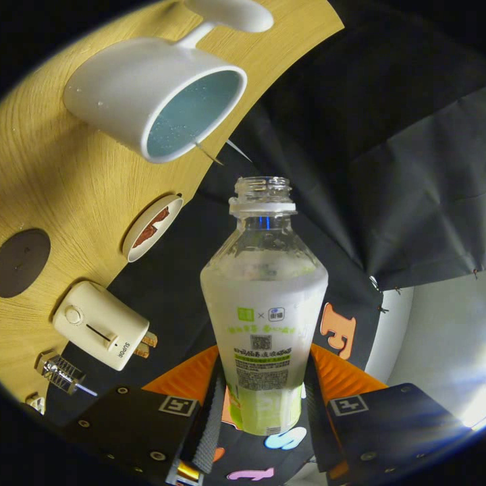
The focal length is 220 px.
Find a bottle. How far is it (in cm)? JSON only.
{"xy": [262, 274], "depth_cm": 8.0}
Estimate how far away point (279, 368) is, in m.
0.090
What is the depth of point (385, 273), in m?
1.204
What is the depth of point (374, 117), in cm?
54.2
